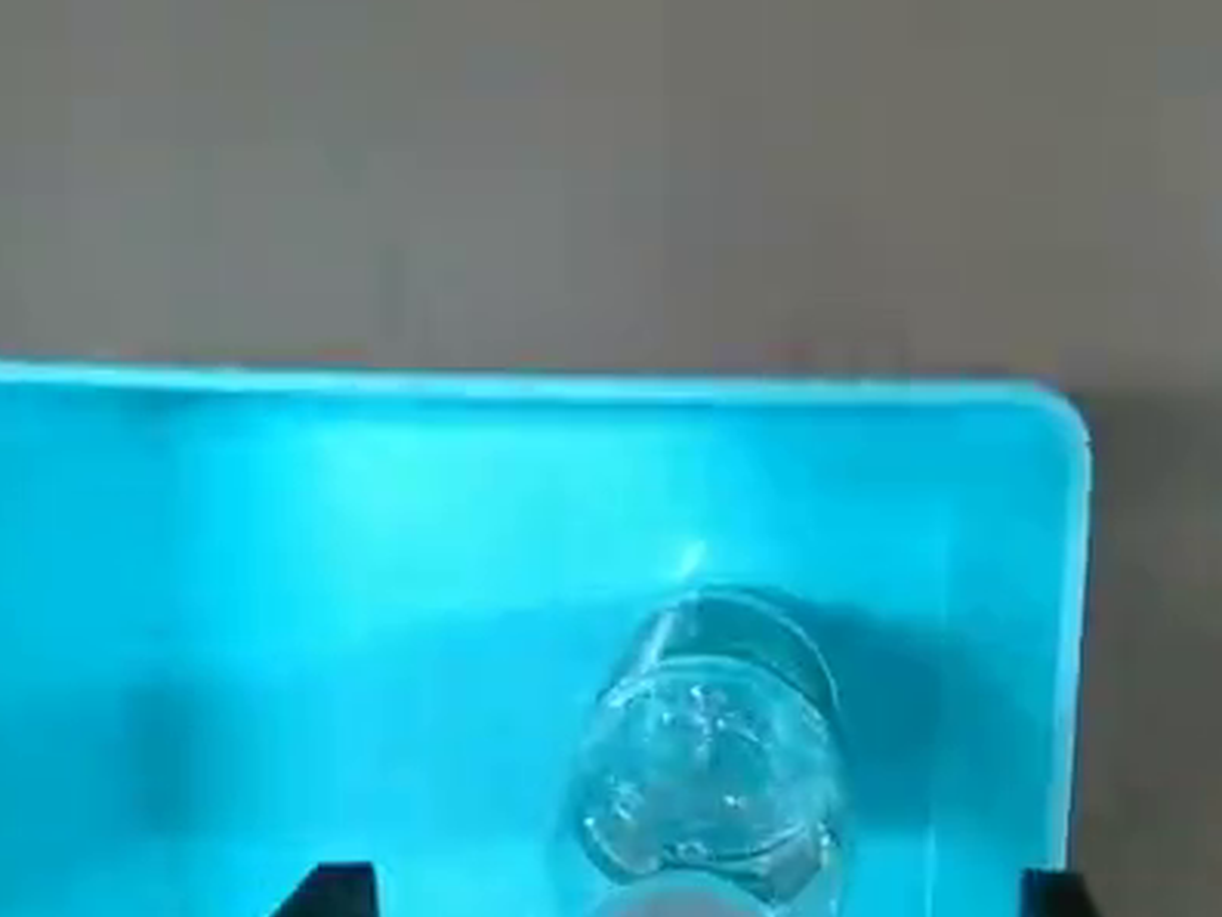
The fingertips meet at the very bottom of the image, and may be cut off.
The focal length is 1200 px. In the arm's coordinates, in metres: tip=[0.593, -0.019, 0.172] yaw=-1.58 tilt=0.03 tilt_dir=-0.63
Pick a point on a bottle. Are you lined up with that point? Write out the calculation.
Bottle: at (702, 785)
Going straight down, the gripper lands at: (704, 894)
Gap right in the picture ≈ -0.003 m
Gap up in the picture ≈ -0.002 m
Picture right, in the arm's axes = (cos(yaw), sin(yaw)) = (cos(-1.58), sin(-1.58)) = (-0.009, -1.000)
Picture up, in the arm's axes = (-sin(yaw), cos(yaw)) = (1.000, -0.009)
Move = gap right × picture right + gap up × picture up = -0.003 × (-0.009, -1.000) + (-0.002) × (1.000, -0.009) = (-0.002, 0.003) m
New position = tip + move = (0.593, -0.019) + (-0.002, 0.003) = (0.591, -0.016) m
Length of the move = √((-0.002)² + 0.003²) = 0.004 m
Lined up (within 0.02 m)? 0.004 < 0.02, so yes
